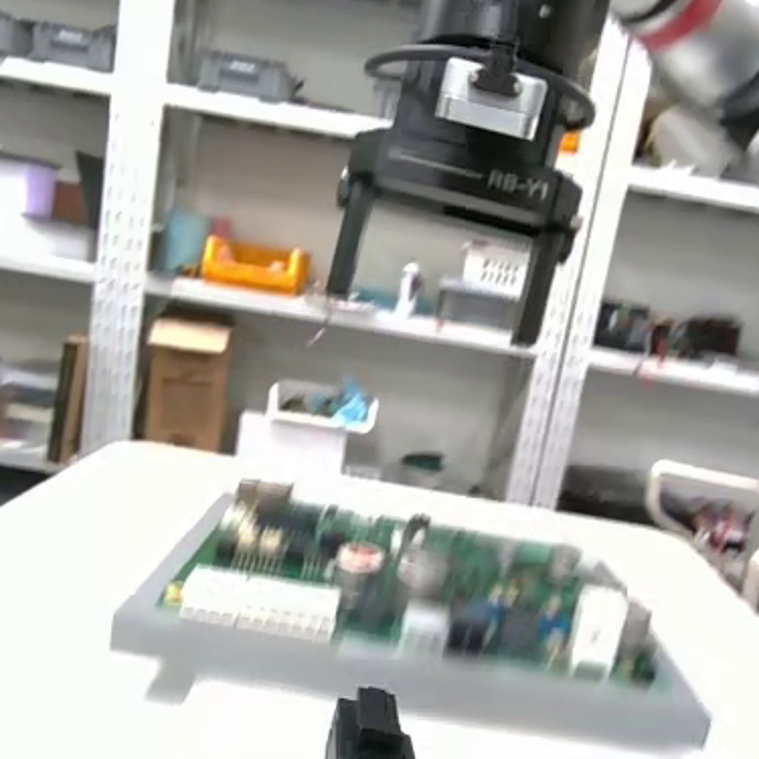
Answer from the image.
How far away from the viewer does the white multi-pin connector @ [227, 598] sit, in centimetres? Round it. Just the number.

26

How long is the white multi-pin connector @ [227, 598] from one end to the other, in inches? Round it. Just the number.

2

